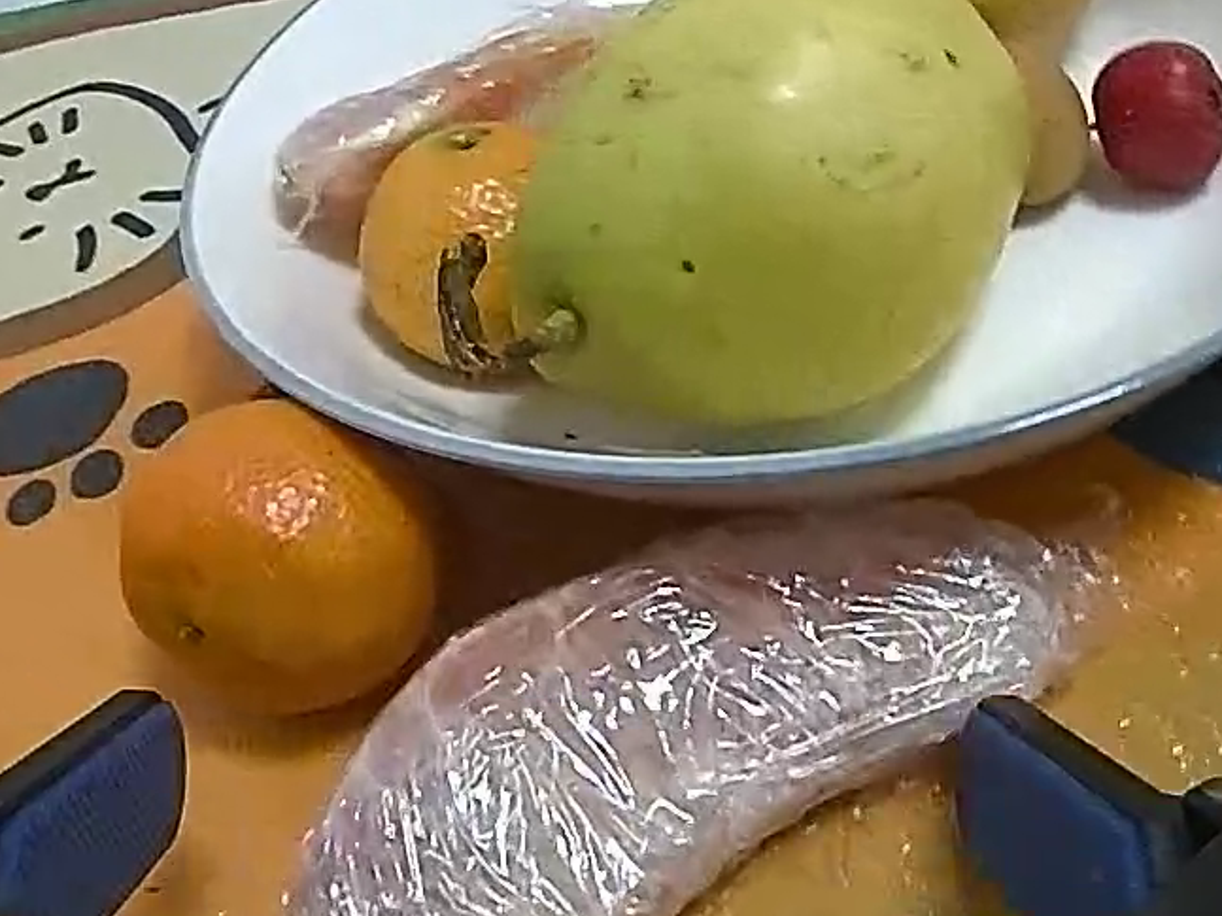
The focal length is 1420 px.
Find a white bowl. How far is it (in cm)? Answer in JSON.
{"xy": [1113, 299], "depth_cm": 20.1}
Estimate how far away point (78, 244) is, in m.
0.311
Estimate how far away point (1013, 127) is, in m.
0.181
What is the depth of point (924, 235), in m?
0.169
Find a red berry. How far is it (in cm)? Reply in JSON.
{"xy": [1166, 112], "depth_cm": 20.5}
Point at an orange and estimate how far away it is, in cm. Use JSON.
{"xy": [274, 546], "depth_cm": 16.8}
